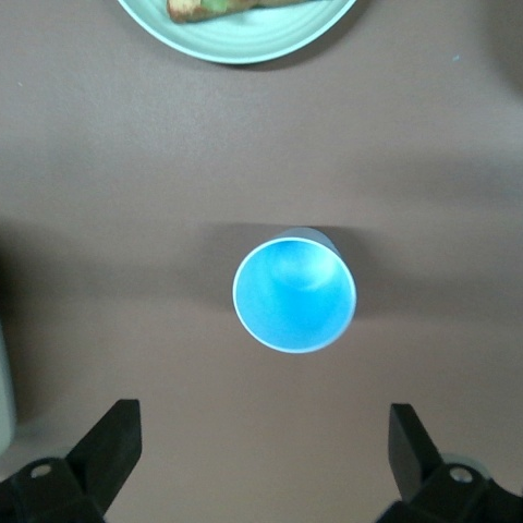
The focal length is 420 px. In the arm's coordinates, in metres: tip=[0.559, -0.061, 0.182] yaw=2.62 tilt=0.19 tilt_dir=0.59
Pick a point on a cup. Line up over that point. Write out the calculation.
Cup: at (294, 289)
Spot straight below the gripper: (299, 282)
Gap right in the picture ≈ -0.003 m
Gap up in the picture ≈ -0.006 m
Picture right, in the arm's axes = (cos(yaw), sin(yaw)) = (cos(2.62), sin(2.62)) = (-0.867, 0.498)
Picture up, in the arm's axes = (-sin(yaw), cos(yaw)) = (-0.498, -0.867)
Move = gap right × picture right + gap up × picture up = -0.003 × (-0.867, 0.498) + (-0.006) × (-0.498, -0.867) = (0.006, 0.004) m
Target = tip + move = (0.559, -0.061) + (0.006, 0.004) = (0.565, -0.057) m
Distance to move = √(0.006² + 0.004²) = 0.007 m
Lined up before the move (within 0.02 m)? 0.007 < 0.02, so yes
